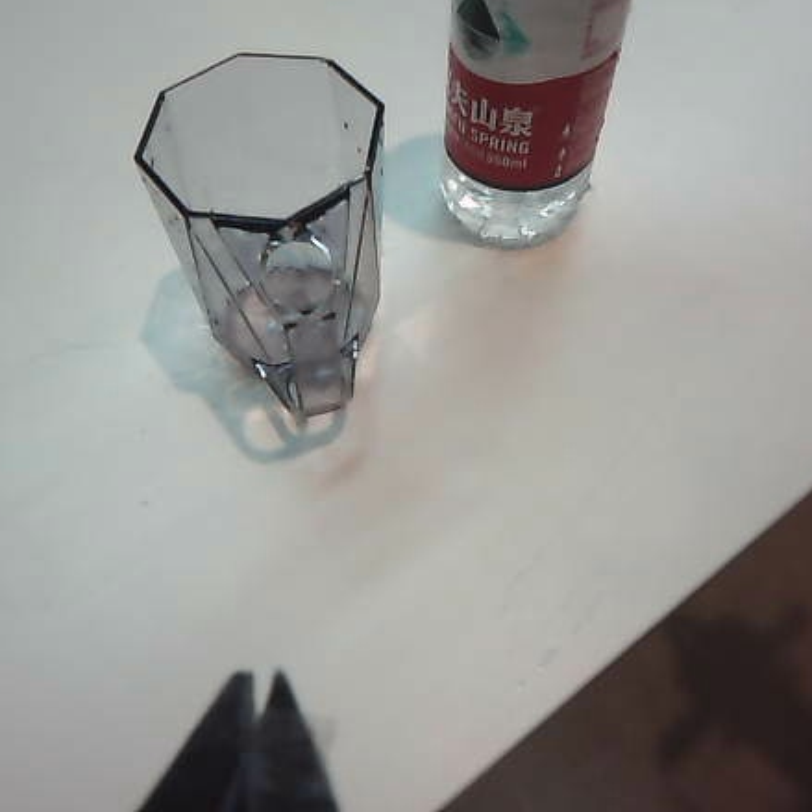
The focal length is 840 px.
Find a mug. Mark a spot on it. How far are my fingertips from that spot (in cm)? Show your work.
Where the fingertips would meet: pixel (259, 706), depth: about 9.5 cm
Mug: pixel (267, 222), depth: about 24.5 cm
Forward = object depth - fingertip depth = 24.5 - 9.5 = 15.0 cm
Right of the fingertips: about -1.2 cm
Down from the fingertips: about -8.1 cm
Straight-line distance = sqrt(forward^2 + right^2 + down^2) = sqrt(15.0^2 + (-1.2)^2 + (-8.1)^2) = 17.1 cm
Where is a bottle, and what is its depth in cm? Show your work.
Location: (529, 80)
Edges: (449, 80), (611, 87)
Span in pixels = sqrt((611 - 449)^2 + (87 - 80)^2) = 162 px
True span: about 5.9 cm
Depth = focal length * true span / span in pixels = 840 * 5.9 / 162 = 30.6 cm
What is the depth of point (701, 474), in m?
0.30
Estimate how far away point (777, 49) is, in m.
0.43
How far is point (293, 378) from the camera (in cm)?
31.0
